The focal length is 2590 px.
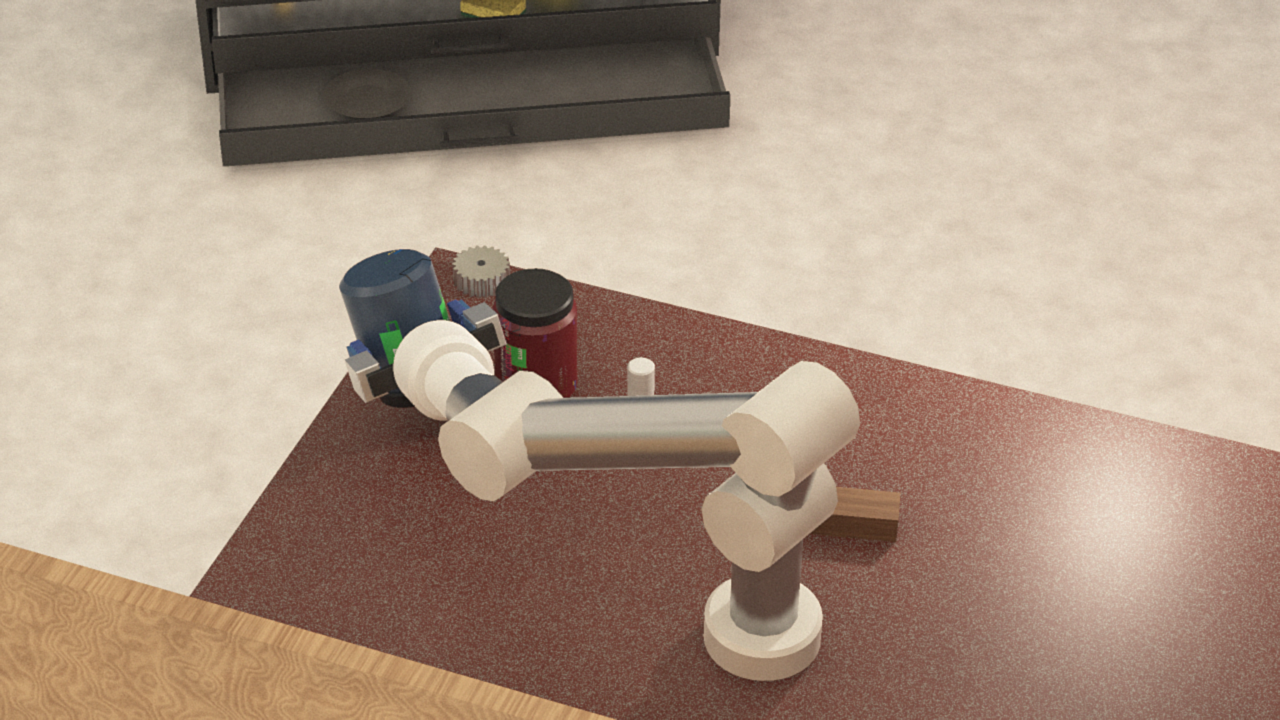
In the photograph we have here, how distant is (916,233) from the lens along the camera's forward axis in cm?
404.2

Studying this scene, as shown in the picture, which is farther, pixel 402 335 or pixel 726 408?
pixel 402 335

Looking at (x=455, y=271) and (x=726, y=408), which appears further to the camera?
(x=455, y=271)

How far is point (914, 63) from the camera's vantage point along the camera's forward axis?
4.401 meters

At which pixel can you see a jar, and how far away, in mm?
(538,328), 2306 mm

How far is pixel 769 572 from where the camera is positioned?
206.1 cm

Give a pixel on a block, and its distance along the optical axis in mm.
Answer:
(863, 515), 2230 mm

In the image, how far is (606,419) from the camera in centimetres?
200.8

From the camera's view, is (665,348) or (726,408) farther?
(665,348)

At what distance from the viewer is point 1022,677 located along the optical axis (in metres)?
2.124

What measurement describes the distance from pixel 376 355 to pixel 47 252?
1.850 meters

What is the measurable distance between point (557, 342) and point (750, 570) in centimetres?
35.3

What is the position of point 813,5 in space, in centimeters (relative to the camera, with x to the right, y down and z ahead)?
(30.4, -62.1, 453.5)

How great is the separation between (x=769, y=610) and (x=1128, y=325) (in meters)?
1.909

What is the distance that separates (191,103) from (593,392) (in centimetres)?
207.7

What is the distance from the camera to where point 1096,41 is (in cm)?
445.8

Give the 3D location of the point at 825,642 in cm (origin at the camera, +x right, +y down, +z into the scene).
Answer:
(15.4, 23.5, 215.2)

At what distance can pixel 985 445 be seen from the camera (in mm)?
2339

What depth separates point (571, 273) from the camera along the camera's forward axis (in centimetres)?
395.7
